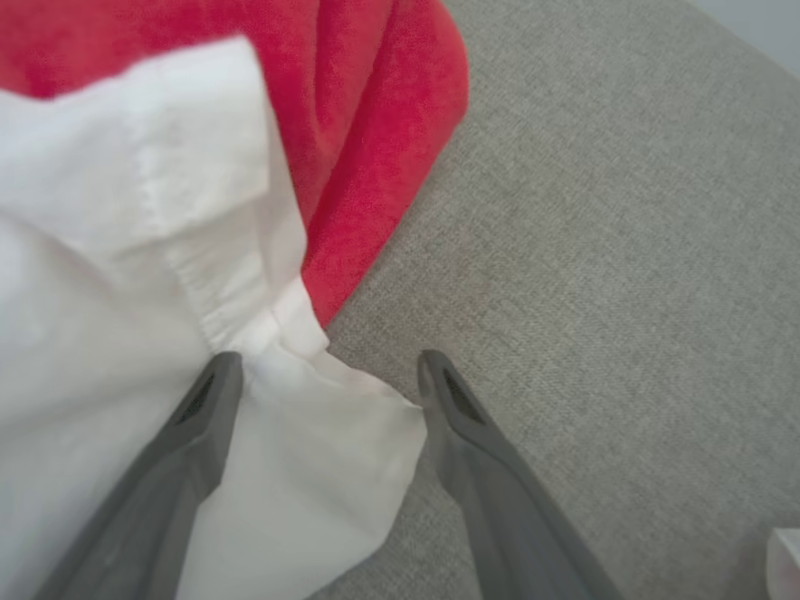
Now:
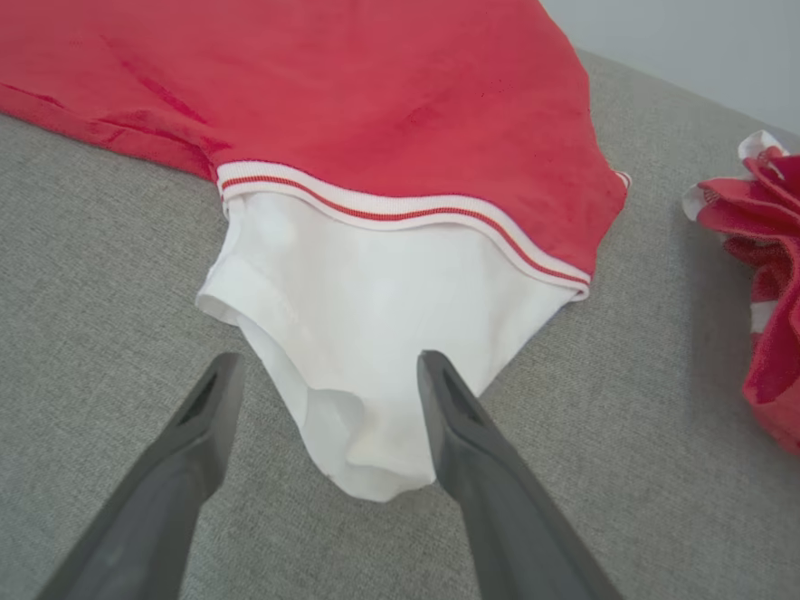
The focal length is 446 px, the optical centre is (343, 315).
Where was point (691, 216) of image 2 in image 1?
[772, 582]
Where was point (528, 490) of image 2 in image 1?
on the gripper
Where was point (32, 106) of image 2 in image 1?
out of view
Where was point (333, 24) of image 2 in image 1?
out of view
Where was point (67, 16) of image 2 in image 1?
out of view
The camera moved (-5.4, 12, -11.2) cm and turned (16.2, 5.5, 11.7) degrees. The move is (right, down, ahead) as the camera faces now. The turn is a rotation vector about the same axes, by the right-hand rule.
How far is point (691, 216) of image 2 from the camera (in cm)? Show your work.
Match in image 1: (772, 582)
Lens distortion: too large to triangulate
Depth by eye ≈ 20.7 cm
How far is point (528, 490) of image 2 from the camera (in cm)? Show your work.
Match in image 1: it moves with the camera, so can't triangulate
Depth by eye ≈ 7.1 cm
